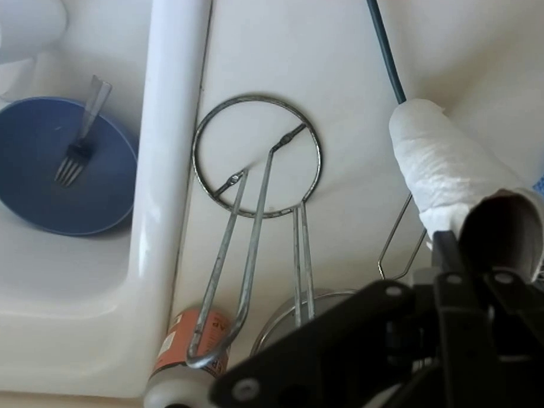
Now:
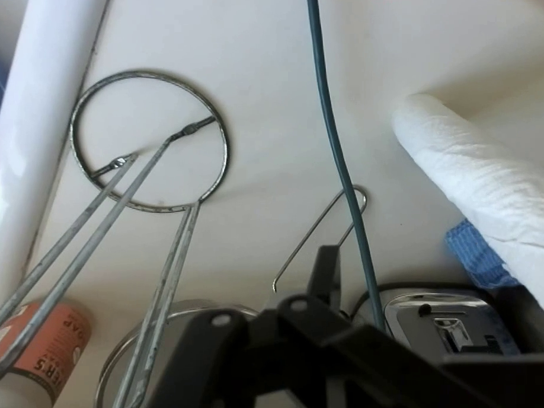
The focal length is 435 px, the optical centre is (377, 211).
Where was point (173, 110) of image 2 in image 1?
[270, 125]
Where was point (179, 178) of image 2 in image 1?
[284, 184]
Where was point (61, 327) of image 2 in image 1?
[212, 328]
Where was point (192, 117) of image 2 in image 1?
[287, 128]
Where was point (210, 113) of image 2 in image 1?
[300, 121]
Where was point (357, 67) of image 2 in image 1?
[420, 52]
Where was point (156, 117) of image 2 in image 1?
[257, 134]
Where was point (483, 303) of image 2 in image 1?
out of view
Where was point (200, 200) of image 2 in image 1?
[303, 199]
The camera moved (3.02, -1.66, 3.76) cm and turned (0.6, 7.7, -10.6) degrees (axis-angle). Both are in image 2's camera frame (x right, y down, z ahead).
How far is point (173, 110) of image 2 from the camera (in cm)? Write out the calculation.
In image 1: (270, 125)
Lens distortion: small
Without the rotation = (270, 125) rotated by (-0.6, -7.7, 10.6) degrees = (224, 102)
Disparity in x = 224 - 173 = 51 px
Pixels from centre = 224 - 377 = -153 px
Depth = (focal length * move right - pixels from centre * move ahead) / disparity = (435 * 3.02 - (-153) * 3.76) / 51 = (1313.7 - (-575.28)) / 51 = 1888.98 / 51 = 37.0 cm
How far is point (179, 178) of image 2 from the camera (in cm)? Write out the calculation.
In image 1: (284, 184)
Lens distortion: small
Without the rotation = (284, 184) rotated by (-0.6, -7.7, 10.6) degrees = (228, 165)
Disparity in x = 228 - 179 = 49 px
Pixels from centre = 228 - 377 = -149 px
Depth = (focal length * move right - pixels from centre * move ahead) / disparity = (435 * 3.02 - (-149) * 3.76) / 49 = (1313.7 - (-560.24)) / 49 = 1873.94 / 49 = 38.2 cm
